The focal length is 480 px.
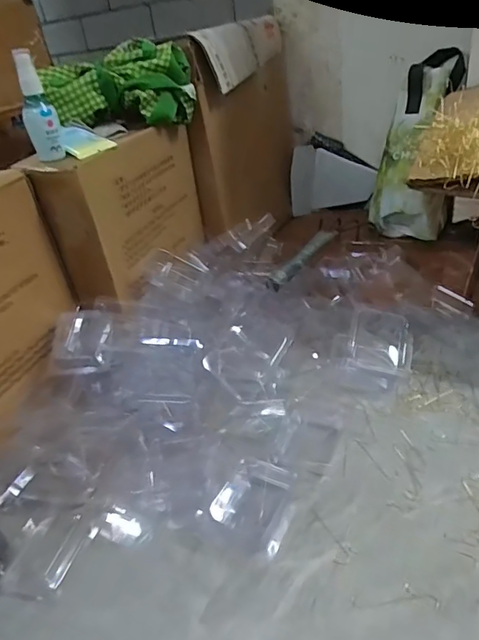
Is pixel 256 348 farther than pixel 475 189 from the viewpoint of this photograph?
Yes

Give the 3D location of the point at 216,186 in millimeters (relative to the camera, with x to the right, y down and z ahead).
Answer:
(-39, -228, 827)

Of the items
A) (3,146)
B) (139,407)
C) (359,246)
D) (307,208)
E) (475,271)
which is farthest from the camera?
(307,208)

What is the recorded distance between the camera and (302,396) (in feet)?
1.898

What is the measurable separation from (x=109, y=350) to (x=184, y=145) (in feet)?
1.196

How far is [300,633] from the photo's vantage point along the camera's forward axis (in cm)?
36.5

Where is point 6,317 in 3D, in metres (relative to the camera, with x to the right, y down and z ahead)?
(-0.275, -0.003, 0.568)

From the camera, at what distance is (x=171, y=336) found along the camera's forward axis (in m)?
0.632

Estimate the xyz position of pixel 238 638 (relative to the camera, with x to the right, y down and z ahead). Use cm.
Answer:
(-0.1, 24.2, 36.6)

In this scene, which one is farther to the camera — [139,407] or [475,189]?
[139,407]

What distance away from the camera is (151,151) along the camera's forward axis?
70.3cm

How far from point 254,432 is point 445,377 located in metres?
0.240

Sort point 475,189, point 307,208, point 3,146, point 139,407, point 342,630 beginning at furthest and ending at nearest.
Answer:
point 307,208
point 3,146
point 139,407
point 475,189
point 342,630

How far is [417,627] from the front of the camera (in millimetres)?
355

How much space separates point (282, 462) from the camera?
49.3cm

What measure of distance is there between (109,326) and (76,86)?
341 mm

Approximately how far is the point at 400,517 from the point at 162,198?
0.539 metres

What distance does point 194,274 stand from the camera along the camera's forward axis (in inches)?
30.16

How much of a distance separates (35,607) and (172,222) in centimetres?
54.3

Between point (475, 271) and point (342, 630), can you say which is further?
point (475, 271)

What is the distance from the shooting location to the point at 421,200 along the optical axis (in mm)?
854

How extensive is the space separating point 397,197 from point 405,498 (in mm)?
586

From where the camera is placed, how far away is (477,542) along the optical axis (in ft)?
1.320
